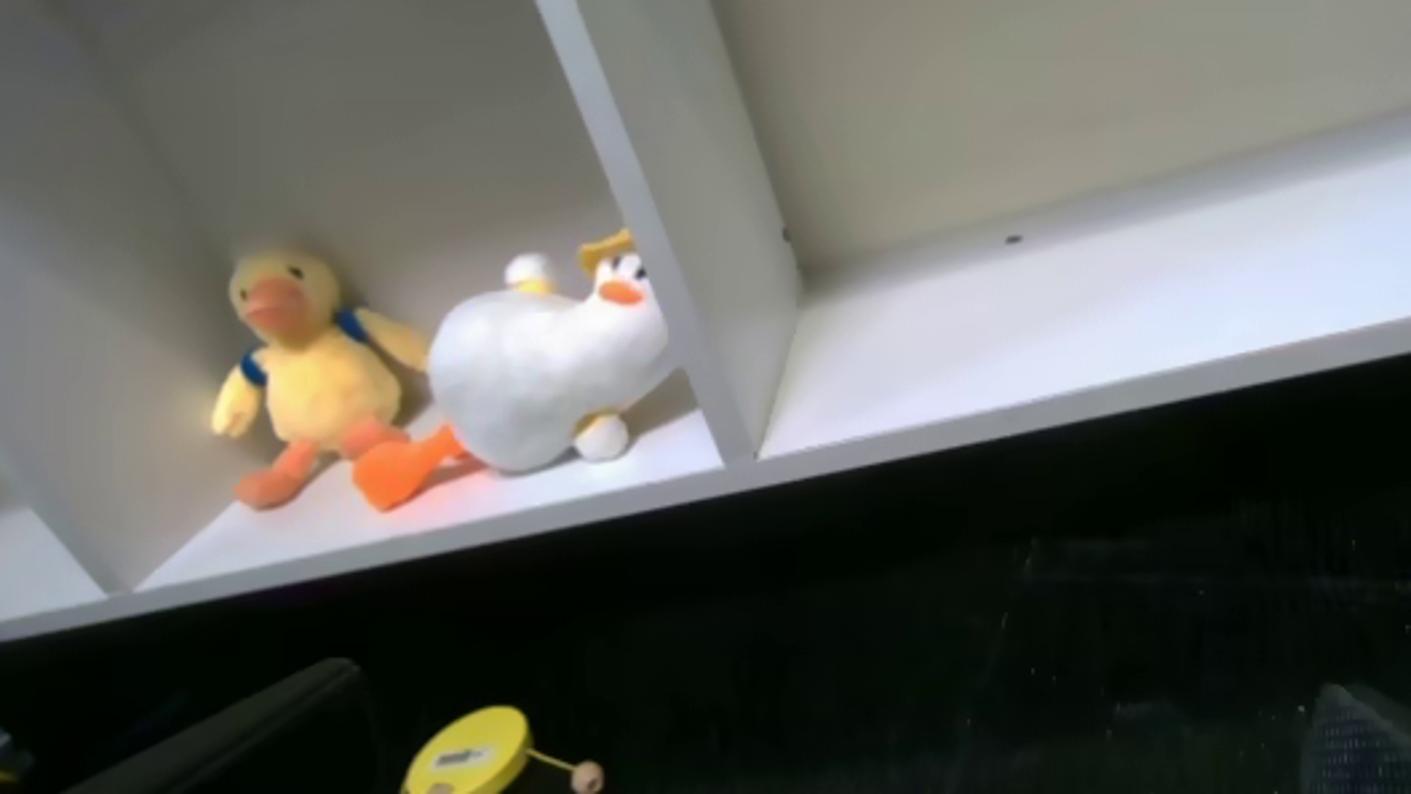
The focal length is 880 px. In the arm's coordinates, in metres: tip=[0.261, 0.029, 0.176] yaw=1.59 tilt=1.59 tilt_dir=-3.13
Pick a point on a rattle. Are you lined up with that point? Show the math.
Rattle: at (477, 771)
Spot straight below the gripper: below the picture
Error right in the picture ~ -0.187 m
Error up in the picture ~ 0.164 m
Picture right, in the arm's axes = (cos(yaw), sin(yaw)) = (cos(1.59), sin(1.59)) = (-0.019, 1.000)
Picture up, in the arm's axes = (-sin(yaw), cos(yaw)) = (-1.000, -0.019)
Move = error right * picture right + error up * picture up = -0.187 * (-0.019, 1.000) + 0.164 * (-1.000, -0.019) = (-0.160, -0.190) m
New position = tip + move = (0.261, 0.029) + (-0.160, -0.190) = (0.101, -0.161) m
Length of the move = sqrt((-0.160)**2 + (-0.190)**2) = 0.248 m
Lined up (within 0.02 m)? 0.248 >= 0.02, so no
